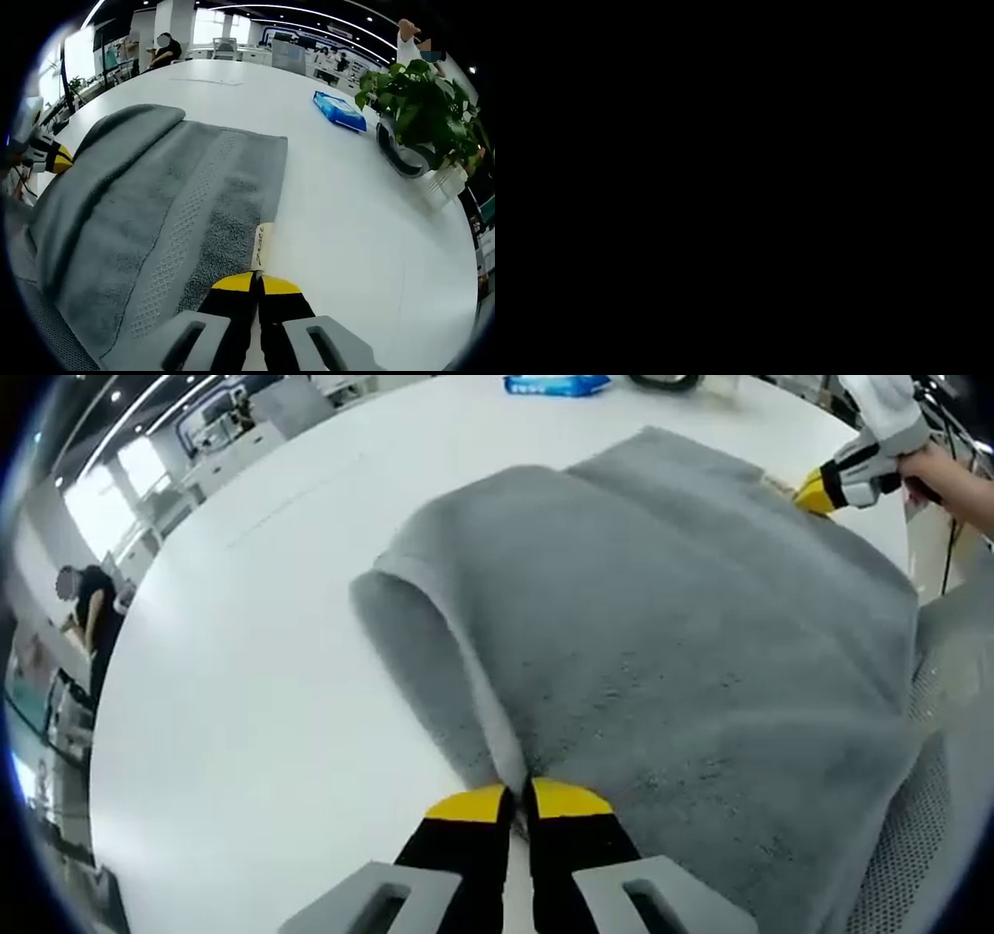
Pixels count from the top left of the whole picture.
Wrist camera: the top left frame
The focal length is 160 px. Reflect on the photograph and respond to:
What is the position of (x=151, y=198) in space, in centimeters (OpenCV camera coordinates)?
(-9.9, 0.1, 13.7)

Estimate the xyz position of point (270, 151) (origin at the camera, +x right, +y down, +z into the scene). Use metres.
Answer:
(0.021, -0.059, 0.199)

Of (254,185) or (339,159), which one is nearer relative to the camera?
(254,185)

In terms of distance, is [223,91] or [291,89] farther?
[291,89]

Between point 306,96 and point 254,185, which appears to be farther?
point 306,96

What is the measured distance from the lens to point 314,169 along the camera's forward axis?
0.20 meters

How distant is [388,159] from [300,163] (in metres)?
0.27

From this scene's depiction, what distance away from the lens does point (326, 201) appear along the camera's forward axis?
17.4 cm

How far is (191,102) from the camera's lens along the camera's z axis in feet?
0.95

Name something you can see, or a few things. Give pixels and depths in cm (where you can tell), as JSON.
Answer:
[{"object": "white table", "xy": [363, 232], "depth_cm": 15.6}, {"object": "potted plant", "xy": [414, 104]}, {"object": "blue wipes packet", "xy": [339, 109], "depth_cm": 30.7}]

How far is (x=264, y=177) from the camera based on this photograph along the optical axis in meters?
0.17

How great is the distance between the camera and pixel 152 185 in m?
0.15

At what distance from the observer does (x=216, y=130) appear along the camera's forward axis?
0.22 meters

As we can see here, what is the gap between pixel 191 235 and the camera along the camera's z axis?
0.12 meters

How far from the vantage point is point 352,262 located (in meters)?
0.13

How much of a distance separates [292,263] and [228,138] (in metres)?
0.17

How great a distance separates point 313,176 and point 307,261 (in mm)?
109

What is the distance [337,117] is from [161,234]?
1.302 ft
